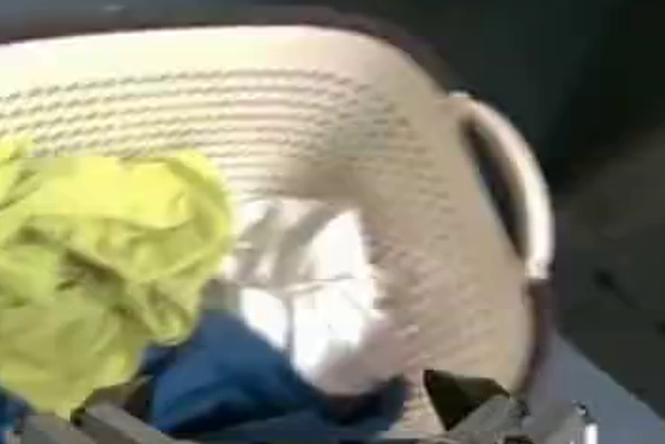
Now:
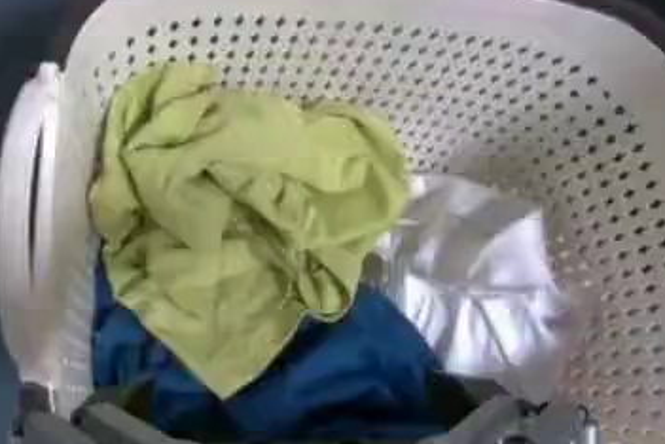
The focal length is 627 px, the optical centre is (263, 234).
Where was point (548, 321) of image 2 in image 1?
[378, 303]
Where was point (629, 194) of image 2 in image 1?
[417, 177]
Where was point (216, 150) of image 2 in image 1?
[35, 208]
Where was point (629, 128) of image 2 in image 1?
[401, 121]
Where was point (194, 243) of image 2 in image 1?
[30, 297]
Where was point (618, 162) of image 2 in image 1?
[402, 152]
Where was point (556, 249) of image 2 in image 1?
[377, 240]
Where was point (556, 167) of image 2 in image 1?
[361, 170]
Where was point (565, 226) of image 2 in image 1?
[381, 218]
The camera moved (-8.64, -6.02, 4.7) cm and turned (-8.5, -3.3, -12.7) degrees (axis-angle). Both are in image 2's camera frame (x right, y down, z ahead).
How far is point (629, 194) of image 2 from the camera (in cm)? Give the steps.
In image 1: (417, 177)
Lens distortion: small
Corrected for the turn = (417, 177) rotated by (8.5, 3.3, 12.7) degrees = (479, 121)
Disparity in x = 479 - 629 = -150 px
Pixels from centre = 479 - 263 = 216 px
Depth = (focal length * move right - pixels from centre * move ahead) / disparity = (627 * (-8.64) - 216 * 4.7) / (-150) = (-5417.28 - 1015.2) / (-150) = -6432.48 / (-150) = 42.9 cm
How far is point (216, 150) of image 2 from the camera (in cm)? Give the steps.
In image 1: (35, 208)
Lens distortion: small
Corrected for the turn = (35, 208) rotated by (8.5, 3.3, 12.7) degrees = (92, 69)
Disparity in x = 92 - 216 = -124 px
Pixels from centre = 92 - 263 = -171 px
Depth = (focal length * move right - pixels from centre * move ahead) / disparity = (627 * (-8.64) - (-171) * 4.7) / (-124) = (-5417.28 - (-803.7)) / (-124) = -4613.58 / (-124) = 37.2 cm
